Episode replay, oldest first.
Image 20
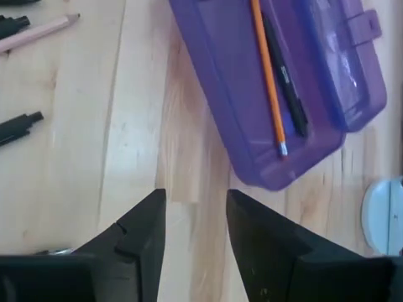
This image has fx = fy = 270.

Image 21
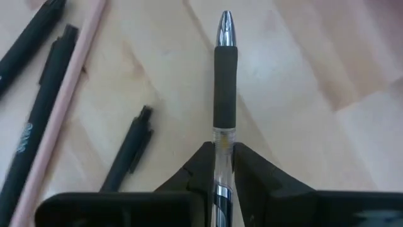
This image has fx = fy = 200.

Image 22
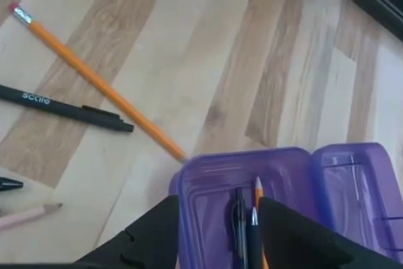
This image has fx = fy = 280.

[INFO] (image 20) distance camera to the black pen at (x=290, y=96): 0.300 m
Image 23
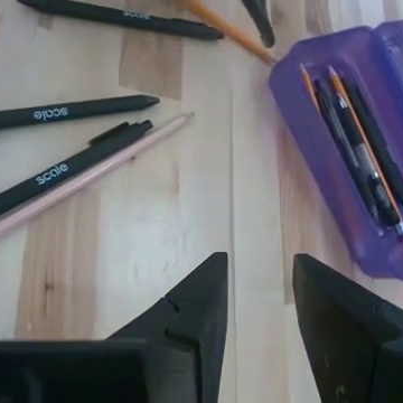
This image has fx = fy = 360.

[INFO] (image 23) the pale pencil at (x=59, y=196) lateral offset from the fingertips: left 0.107 m
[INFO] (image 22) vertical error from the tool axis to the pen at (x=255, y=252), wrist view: down 0.107 m
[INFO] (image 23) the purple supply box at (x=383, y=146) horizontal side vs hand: right
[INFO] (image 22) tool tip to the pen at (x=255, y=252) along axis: 0.104 m
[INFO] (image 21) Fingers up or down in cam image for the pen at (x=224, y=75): up
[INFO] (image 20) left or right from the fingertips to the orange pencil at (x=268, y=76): right
